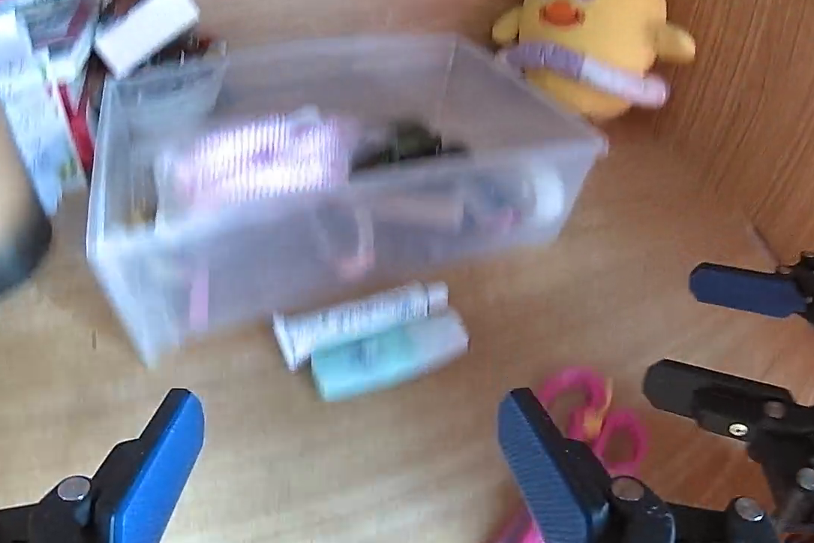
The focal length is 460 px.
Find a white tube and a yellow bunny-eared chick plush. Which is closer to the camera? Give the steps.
White tube: at (358, 319), depth ≈ 21.1 cm
Yellow bunny-eared chick plush: at (591, 28), depth ≈ 30.8 cm
Depths: 21.1 < 30.8
Closer to the camera: white tube
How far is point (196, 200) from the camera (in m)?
0.149
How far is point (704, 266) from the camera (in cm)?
16.1
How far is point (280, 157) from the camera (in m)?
0.151
